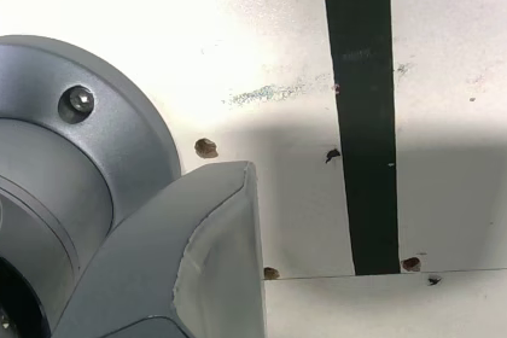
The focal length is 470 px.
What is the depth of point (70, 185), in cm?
16.0
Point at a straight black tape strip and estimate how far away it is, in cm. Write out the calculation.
Location: (365, 100)
Endpoints: (335, 97), (394, 94)
Apparent size = √((394 - 335)² + (97 - 94)²) = 59 px
True size ≈ 2.0 cm
Distance = focal length · true size / apparent size = 470 · 2.0 / 59 = 15.9 cm
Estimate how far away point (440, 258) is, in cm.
20.5
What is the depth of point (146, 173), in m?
0.180
